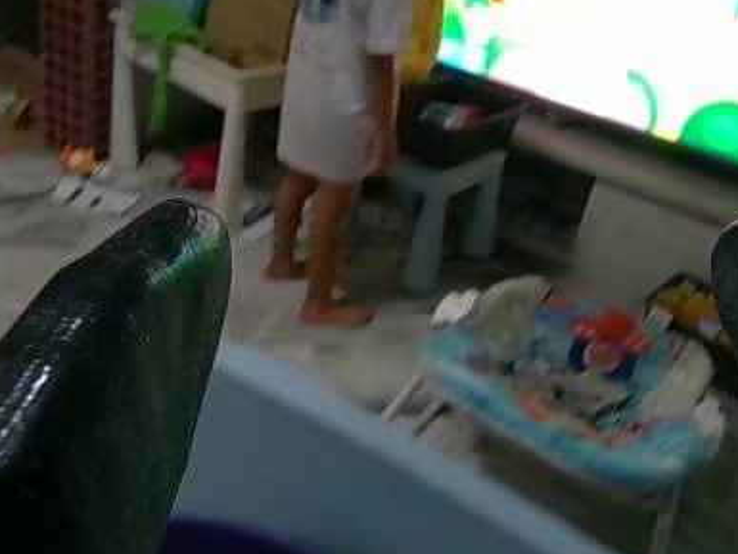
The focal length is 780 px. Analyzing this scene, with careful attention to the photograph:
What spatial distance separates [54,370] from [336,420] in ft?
1.324

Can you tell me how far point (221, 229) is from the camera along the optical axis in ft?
0.343

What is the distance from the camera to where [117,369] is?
0.231ft

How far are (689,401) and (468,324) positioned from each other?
0.343 meters

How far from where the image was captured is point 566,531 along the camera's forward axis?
42.3 cm

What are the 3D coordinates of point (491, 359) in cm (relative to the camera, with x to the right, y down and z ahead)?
(18.3, 12.1, 118.3)

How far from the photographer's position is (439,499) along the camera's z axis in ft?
1.432

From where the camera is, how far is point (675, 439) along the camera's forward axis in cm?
101.7

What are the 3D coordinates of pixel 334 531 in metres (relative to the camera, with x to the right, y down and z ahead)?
(-0.020, 0.150, 0.484)

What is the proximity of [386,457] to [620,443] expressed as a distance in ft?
2.240

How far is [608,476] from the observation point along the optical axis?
920mm

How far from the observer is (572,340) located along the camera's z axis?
142.4cm

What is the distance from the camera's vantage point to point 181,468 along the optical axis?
0.316 feet

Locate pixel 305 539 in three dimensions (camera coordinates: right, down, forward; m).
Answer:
(-0.038, 0.159, 0.499)

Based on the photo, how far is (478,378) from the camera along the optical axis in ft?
3.378

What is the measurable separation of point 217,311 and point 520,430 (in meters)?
0.893
